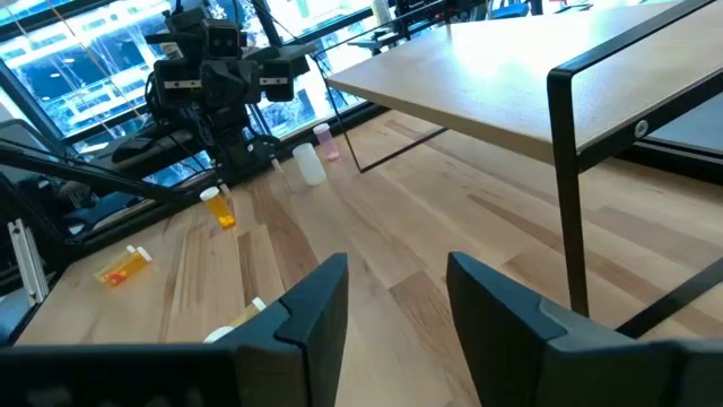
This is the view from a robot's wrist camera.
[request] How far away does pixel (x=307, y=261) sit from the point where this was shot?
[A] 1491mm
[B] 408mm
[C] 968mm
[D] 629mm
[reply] B
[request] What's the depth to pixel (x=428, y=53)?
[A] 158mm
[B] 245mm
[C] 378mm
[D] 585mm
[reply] C
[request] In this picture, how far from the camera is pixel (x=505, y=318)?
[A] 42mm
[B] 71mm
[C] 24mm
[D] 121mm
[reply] B
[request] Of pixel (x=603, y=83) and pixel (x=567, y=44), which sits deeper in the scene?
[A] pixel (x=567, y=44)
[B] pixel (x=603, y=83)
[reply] A
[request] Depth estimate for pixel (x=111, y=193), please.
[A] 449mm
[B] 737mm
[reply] B
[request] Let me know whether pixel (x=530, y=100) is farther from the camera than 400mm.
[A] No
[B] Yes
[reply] A
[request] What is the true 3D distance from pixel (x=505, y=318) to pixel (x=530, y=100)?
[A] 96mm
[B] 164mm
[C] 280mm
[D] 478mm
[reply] B
